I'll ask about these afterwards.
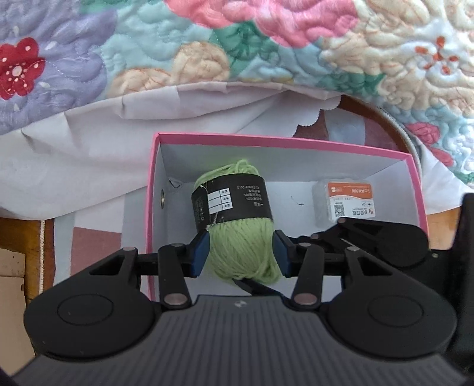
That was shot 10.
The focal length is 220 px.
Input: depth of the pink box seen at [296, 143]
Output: It's roughly 0.170 m from the lens.
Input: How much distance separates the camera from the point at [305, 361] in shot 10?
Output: About 0.037 m.
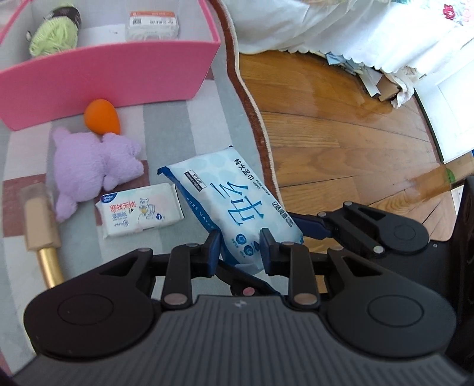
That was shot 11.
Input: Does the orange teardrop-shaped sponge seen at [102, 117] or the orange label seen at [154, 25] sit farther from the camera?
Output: The orange label.
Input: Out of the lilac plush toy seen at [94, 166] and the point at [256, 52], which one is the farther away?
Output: My answer is the point at [256, 52].
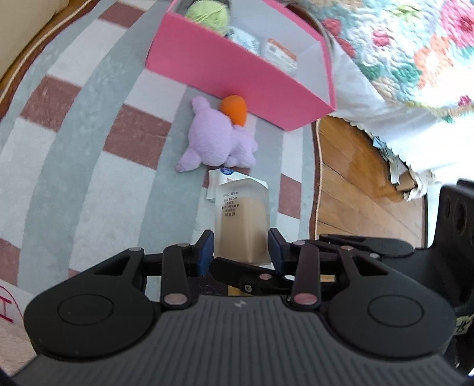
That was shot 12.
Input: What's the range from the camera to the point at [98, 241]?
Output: Somewhere near 0.186 m.
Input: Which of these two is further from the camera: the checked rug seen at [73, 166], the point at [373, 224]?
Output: Looks like the point at [373, 224].
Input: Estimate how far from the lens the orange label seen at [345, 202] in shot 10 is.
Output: Estimated at 0.240 m.
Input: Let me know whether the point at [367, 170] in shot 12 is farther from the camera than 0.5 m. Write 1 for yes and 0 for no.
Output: 1
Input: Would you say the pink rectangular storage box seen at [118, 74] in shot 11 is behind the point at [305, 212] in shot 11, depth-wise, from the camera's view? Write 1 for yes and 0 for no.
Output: 0
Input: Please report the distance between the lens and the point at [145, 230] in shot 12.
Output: 0.219 m or so.
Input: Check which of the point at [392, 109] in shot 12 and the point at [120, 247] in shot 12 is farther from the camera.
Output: The point at [392, 109] in shot 12.
